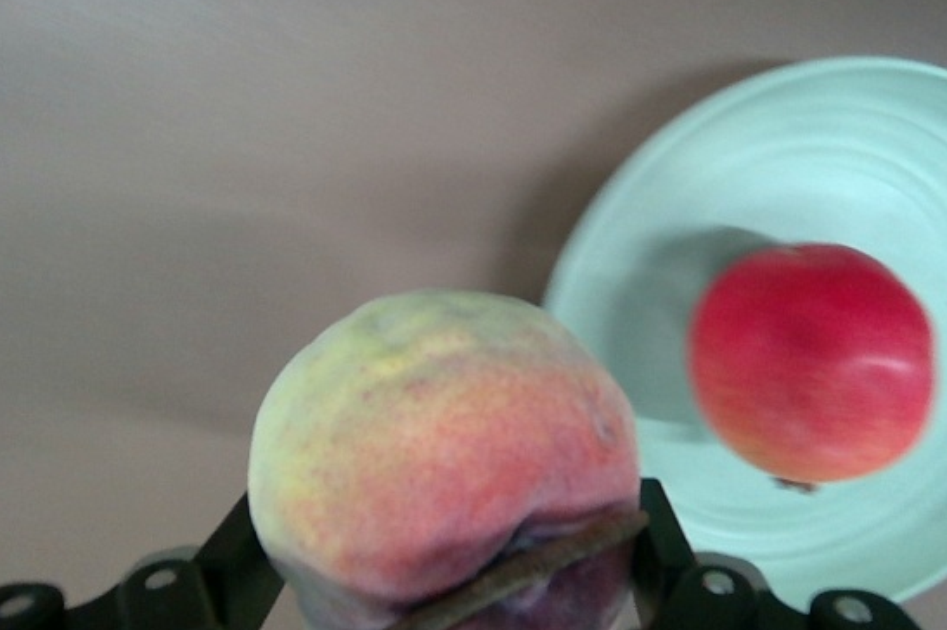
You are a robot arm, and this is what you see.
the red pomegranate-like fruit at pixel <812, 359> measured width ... 74 millimeters
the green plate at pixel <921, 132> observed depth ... 254 millimeters
